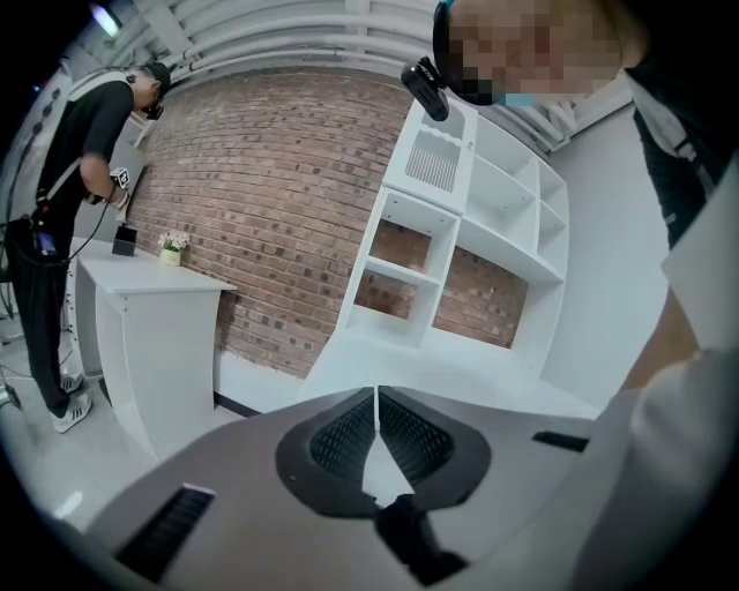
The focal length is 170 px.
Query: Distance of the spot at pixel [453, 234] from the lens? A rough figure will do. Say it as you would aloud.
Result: five hundred fifty-two millimetres
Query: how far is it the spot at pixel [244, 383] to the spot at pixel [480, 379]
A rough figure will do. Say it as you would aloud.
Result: one thousand one hundred thirty-four millimetres
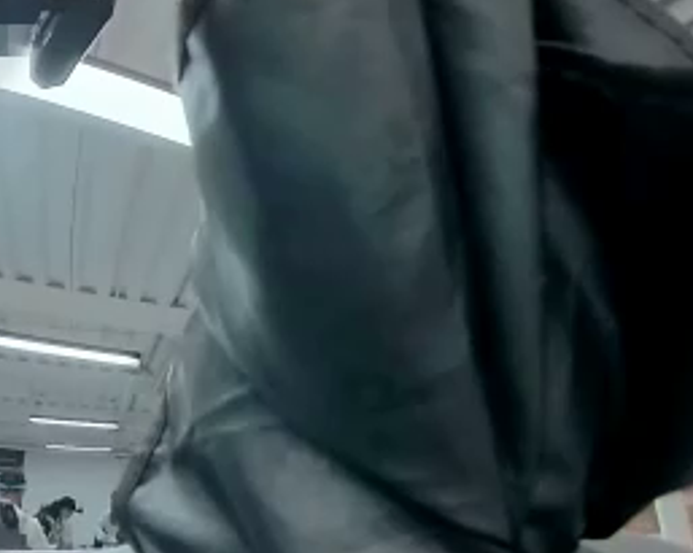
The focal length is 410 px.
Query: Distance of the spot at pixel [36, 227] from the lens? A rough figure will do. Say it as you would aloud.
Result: two thousand two hundred ninety-six millimetres
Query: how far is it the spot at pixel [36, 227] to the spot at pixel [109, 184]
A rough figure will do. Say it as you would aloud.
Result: six hundred eighty-nine millimetres
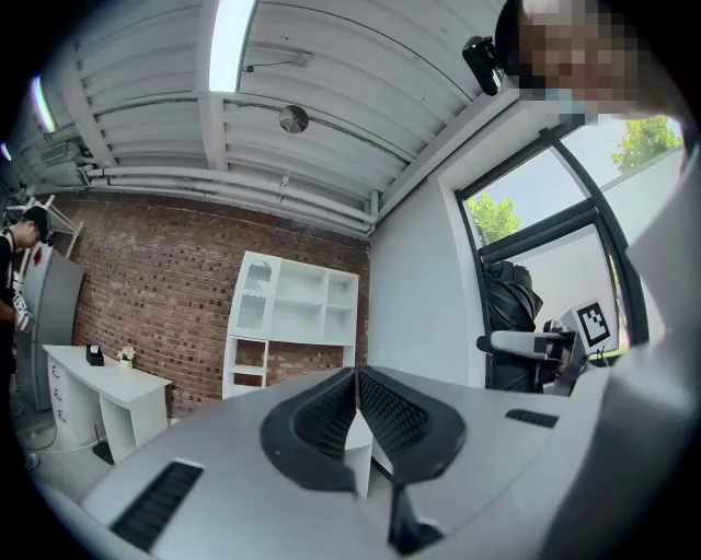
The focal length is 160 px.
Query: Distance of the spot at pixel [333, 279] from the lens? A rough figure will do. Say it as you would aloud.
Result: one thousand five hundred seventy-nine millimetres
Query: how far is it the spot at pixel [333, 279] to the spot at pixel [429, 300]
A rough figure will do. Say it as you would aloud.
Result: eight hundred eighty-four millimetres
